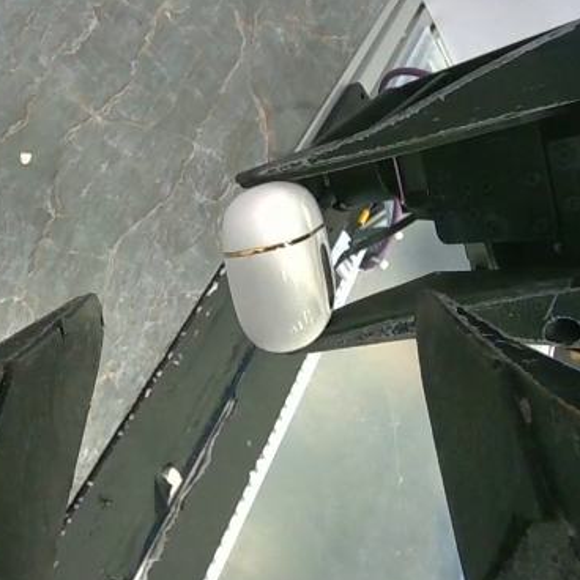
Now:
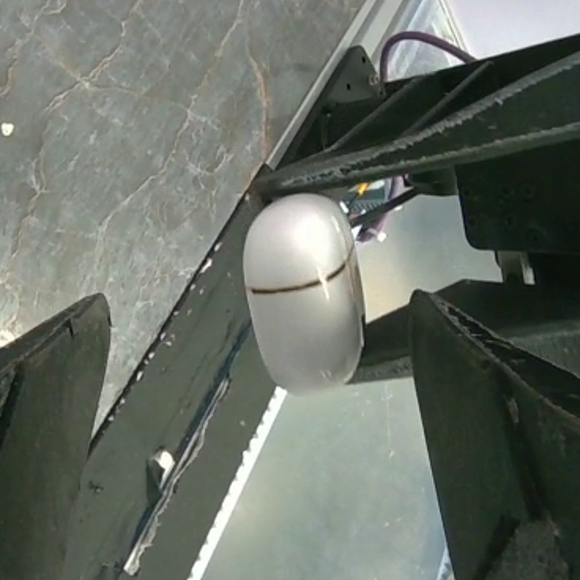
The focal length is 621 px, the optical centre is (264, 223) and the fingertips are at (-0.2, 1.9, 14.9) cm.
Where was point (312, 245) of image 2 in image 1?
[280, 216]
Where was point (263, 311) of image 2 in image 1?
[236, 273]
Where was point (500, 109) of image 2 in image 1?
[442, 104]
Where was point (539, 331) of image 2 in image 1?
[487, 298]
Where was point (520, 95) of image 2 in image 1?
[459, 91]
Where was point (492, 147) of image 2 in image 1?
[437, 137]
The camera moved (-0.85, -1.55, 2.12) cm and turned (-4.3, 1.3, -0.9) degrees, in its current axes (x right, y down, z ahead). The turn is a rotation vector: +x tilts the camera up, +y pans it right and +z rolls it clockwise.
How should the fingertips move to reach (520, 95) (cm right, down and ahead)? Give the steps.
Same point in image 1: (459, 91)
Lens distortion: small
Corrected for the turn = (459, 91) rotated by (4.3, -1.3, 0.9) degrees = (450, 46)
Disparity in x = 450 − 520 = -70 px
Pixels from centre = 450 − 264 = 186 px
Depth = (focal length × move right − pixels from centre × move ahead) / disparity = (621 × (-0.85) − 186 × 2.12) / (-70) = (-527.85 − 394.32) / (-70) = -922.17 / (-70) = 13.2 cm
Right of the camera = (x − centre x) × depth / focal length = (520 − 264) × 13.2 / 621 = 5.4 cm
Down from the camera = (y − centre y) × depth / focal length = (95 − 223) × 13.2 / 621 = -2.7 cm
From the fingertips = (right, down, depth) − fingertips = (5.4, -2.7, 13.2) − (-0.2, 1.9, 14.9) = (5.6, -4.6, -1.7) cm
If I closed now, would that point be between the fingertips? no
